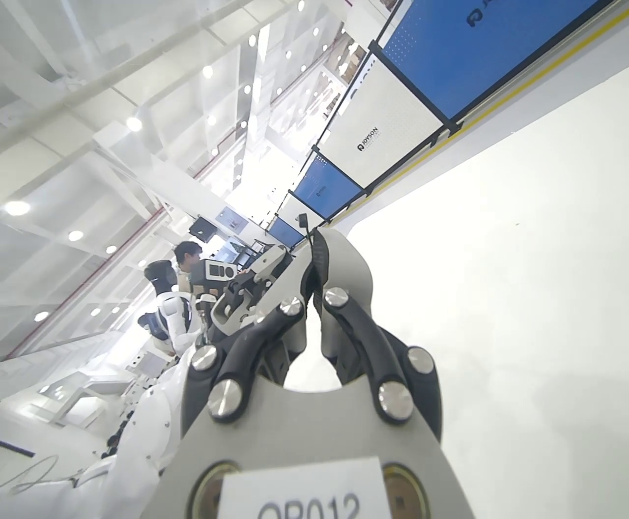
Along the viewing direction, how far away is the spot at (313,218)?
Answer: 4697 millimeters
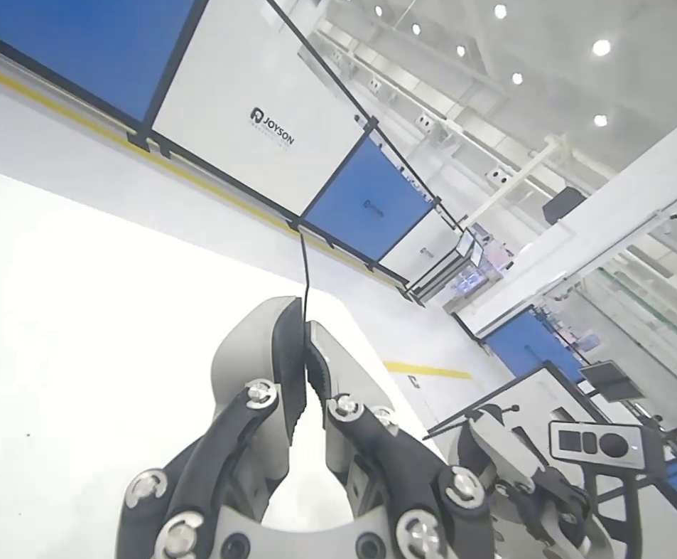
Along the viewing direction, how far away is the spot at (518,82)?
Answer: 4975 millimeters
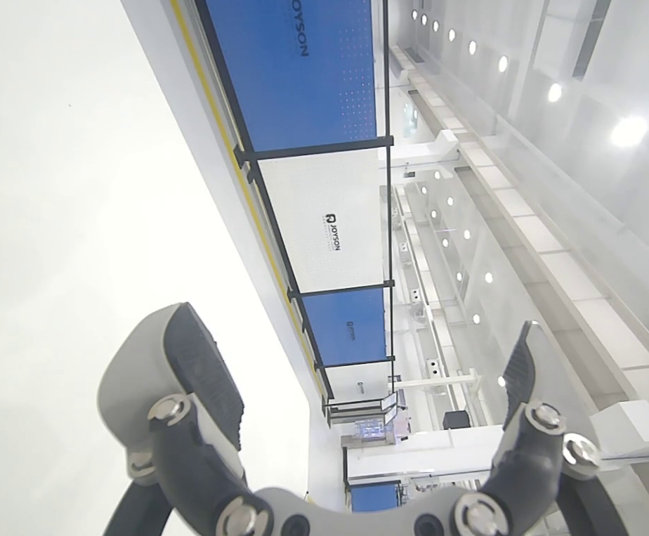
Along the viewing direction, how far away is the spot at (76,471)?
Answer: 228 millimeters
